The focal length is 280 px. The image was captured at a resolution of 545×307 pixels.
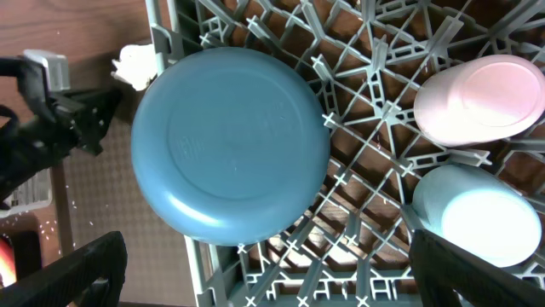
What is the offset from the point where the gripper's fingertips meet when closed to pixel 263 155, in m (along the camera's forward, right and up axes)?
(0.149, -0.005, 0.032)

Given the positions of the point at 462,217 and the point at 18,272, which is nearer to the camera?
the point at 462,217

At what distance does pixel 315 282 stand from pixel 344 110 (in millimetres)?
191

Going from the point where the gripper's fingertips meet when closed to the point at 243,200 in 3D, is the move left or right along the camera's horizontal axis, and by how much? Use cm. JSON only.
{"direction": "left", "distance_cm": 2.3}

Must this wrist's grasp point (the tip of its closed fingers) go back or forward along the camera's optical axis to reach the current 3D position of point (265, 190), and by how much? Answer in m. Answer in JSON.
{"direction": "forward", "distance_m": 0.144}

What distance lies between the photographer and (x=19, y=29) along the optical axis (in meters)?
0.512

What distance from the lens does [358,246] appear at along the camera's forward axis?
322 mm

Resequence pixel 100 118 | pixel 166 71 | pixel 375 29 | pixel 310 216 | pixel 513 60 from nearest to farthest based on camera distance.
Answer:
pixel 513 60, pixel 166 71, pixel 375 29, pixel 310 216, pixel 100 118

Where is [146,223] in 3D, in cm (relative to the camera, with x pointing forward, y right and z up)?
(42.2, -19.0, -10.9)

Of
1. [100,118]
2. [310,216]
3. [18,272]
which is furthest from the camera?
[18,272]

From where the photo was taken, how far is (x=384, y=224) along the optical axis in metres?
0.312

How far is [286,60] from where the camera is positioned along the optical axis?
13.15 inches

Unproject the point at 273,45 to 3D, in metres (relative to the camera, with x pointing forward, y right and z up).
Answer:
(0.314, 0.004, 0.121)

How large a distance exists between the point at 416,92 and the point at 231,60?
0.193 meters

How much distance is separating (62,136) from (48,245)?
289mm

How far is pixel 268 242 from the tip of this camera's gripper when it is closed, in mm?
276

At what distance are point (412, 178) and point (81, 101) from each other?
0.412m

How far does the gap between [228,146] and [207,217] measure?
0.063m

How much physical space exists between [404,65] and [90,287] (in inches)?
12.59

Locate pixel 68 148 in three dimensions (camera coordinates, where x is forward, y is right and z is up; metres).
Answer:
(0.352, -0.259, 0.004)

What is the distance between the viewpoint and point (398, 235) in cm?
30.5

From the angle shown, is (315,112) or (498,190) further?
(315,112)

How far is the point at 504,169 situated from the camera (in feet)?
0.896

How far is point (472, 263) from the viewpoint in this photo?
0.220ft

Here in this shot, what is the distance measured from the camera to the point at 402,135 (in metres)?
0.298

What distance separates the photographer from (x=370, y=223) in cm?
31.7
